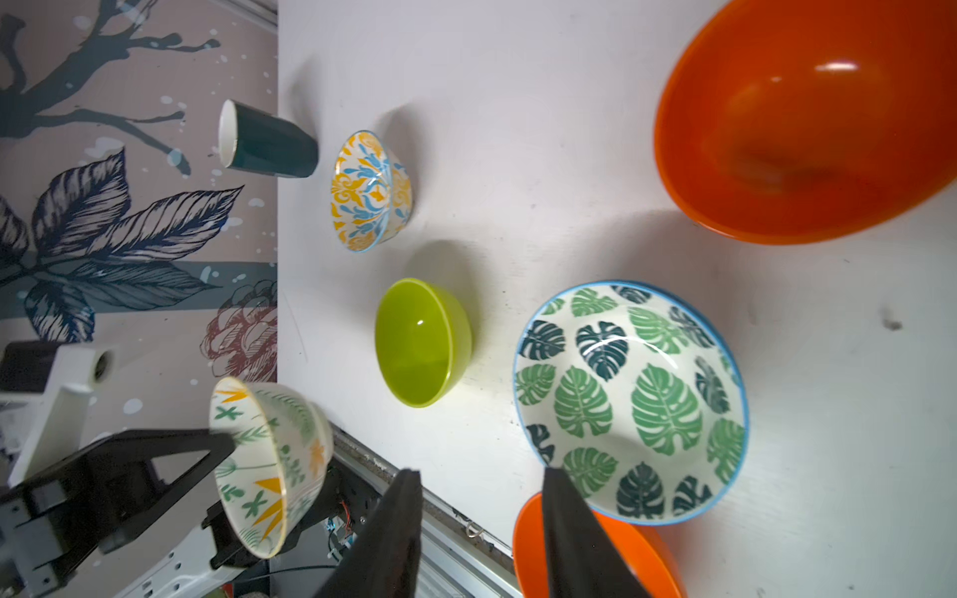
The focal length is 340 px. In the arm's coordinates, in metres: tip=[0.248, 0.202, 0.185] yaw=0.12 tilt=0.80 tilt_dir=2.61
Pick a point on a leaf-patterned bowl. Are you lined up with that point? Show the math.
Leaf-patterned bowl: at (631, 399)
Spot straight below the gripper: (635, 378)
Gap right in the picture ≈ -0.002 m
Gap up in the picture ≈ -0.013 m
Picture right, in the arm's axes = (cos(yaw), sin(yaw)) = (cos(0.12), sin(0.12)) = (0.993, 0.120)
Picture up, in the arm's axes = (-sin(yaw), cos(yaw)) = (-0.120, 0.993)
Move = gap right × picture right + gap up × picture up = -0.002 × (0.993, 0.120) + (-0.013) × (-0.120, 0.993) = (0.000, -0.013) m
New position = tip + move = (0.248, 0.202) + (0.000, -0.013) = (0.248, 0.189) m
Distance to move = √(0.000² + (-0.013)²) = 0.013 m
Lined up (within 0.02 m)? 0.013 < 0.02, so yes
